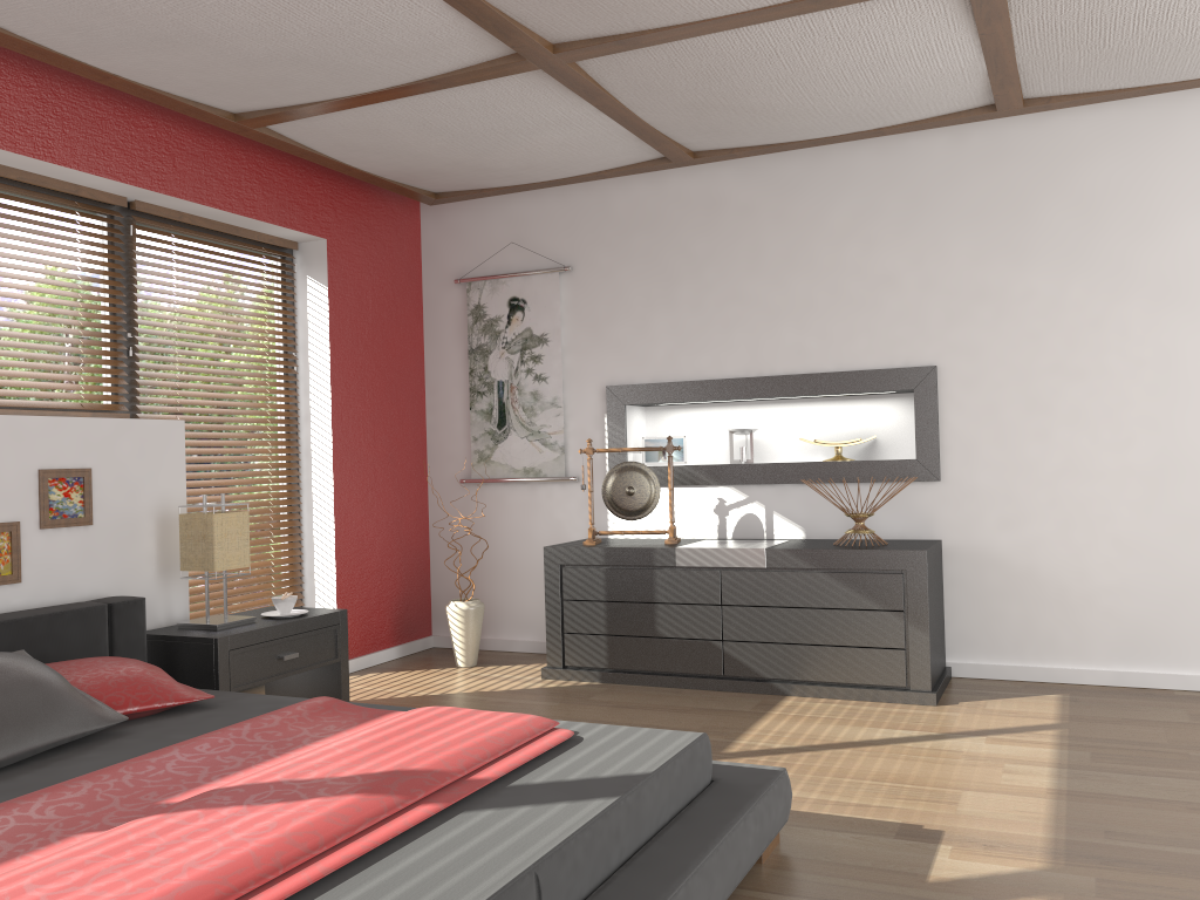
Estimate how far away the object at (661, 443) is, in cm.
525.4
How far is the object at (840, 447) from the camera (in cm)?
490.5
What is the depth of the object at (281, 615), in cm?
408.4
